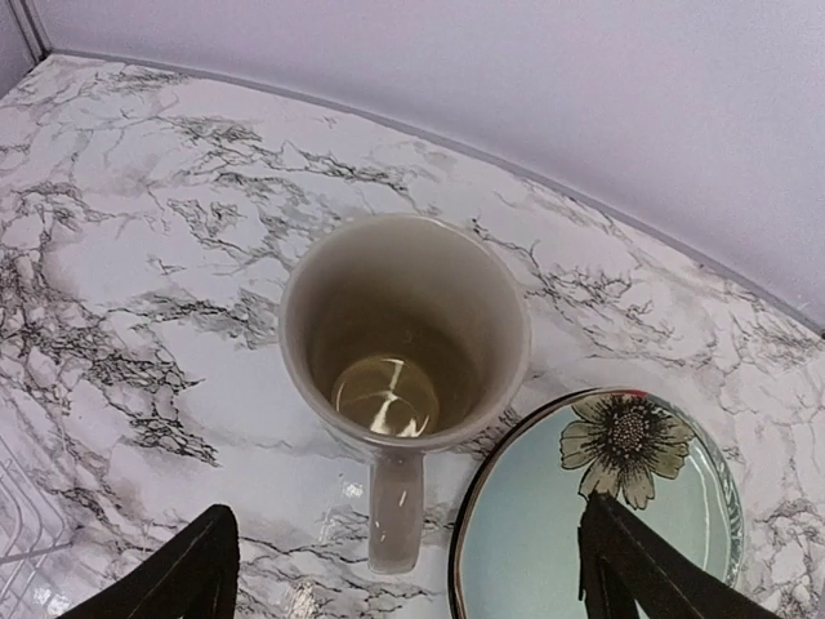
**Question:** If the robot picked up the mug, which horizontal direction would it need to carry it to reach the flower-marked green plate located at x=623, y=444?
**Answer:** right

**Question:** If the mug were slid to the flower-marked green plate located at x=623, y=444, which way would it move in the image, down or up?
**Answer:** down

